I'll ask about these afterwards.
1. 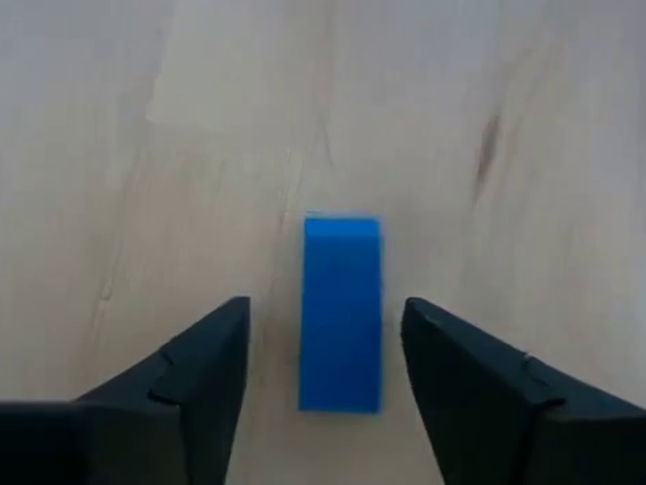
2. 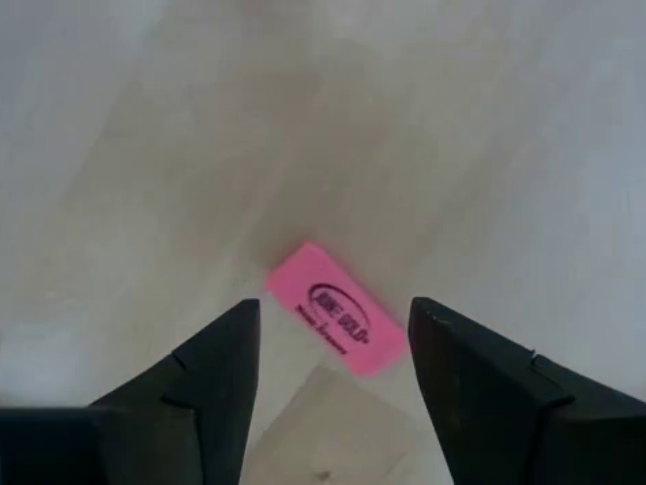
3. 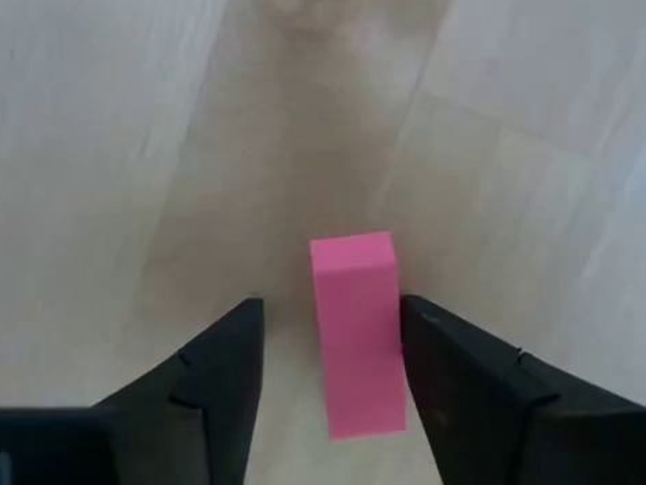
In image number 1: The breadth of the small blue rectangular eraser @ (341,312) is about 2 centimeters.
